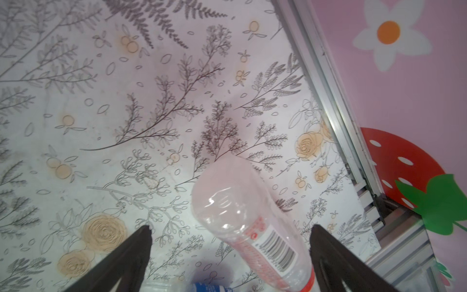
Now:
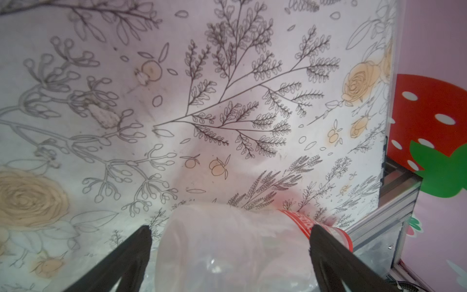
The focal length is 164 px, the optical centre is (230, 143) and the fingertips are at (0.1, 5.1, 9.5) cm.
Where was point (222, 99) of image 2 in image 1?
[213, 167]
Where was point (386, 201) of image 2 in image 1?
[390, 240]
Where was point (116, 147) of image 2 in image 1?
[155, 199]
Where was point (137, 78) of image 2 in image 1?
[167, 162]
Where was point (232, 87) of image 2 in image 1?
[218, 159]
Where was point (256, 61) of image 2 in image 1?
[231, 144]
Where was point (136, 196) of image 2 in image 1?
[164, 231]
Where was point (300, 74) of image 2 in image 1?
[261, 147]
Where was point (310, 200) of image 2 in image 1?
[299, 238]
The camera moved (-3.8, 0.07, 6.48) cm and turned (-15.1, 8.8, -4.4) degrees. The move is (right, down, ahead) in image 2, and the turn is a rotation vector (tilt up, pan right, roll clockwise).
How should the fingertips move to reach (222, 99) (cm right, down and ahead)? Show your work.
In image 1: (213, 167)
Lens distortion: small
Corrected for the turn = (213, 167) rotated by (15.1, -8.8, 4.4) degrees = (187, 121)
Parallax in x = 187 − 222 = -35 px
Pixels from centre = 187 − 230 = -43 px
Depth = (focal length × move right − pixels from centre × move ahead) / parallax = (164 × (-3.8) − (-43) × 6.48) / (-35) = (-623.2 − (-278.64)) / (-35) = -344.56 / (-35) = 9.8 cm
Right of the camera ≈ -0.5 cm
Down from the camera ≈ -2.4 cm
From the fingertips = (right, down, depth) − fingertips = (-0.5, -2.4, 9.8) − (0.1, 5.1, 9.5) = (-0.6, -7.5, 0.3) cm
Between the fingers? no
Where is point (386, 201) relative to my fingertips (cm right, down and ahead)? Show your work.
In image 1: (390, 240)
Lens distortion: small
Corrected for the turn = (390, 240) rotated by (15.1, -8.8, 4.4) degrees = (329, 190)
Parallax in x = 329 − 386 = -57 px
Pixels from centre = 329 − 230 = 99 px
Depth = (focal length × move right − pixels from centre × move ahead) / parallax = (164 × (-3.8) − 99 × 6.48) / (-57) = (-623.2 − 641.52) / (-57) = -1264.72 / (-57) = 22.2 cm
Right of the camera ≈ 21.2 cm
Down from the camera ≈ 7.4 cm
From the fingertips = (right, down, depth) − fingertips = (21.2, 7.4, 22.2) − (0.1, 5.1, 9.5) = (21.1, 2.3, 12.7) cm
Between the fingers? no
